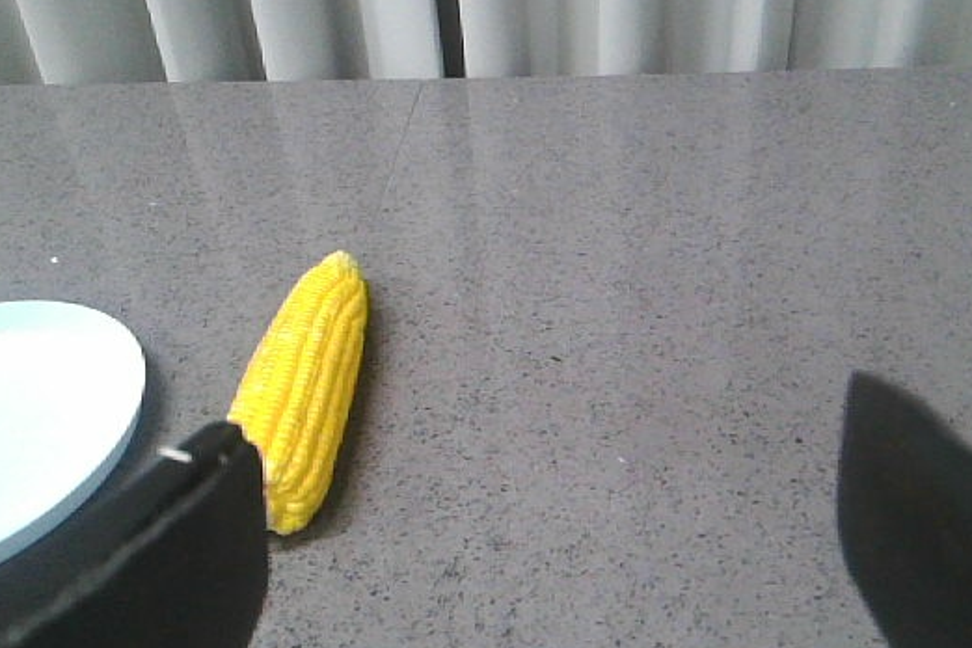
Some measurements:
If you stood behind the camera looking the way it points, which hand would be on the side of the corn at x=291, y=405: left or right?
Left
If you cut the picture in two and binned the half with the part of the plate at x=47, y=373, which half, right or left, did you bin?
Left
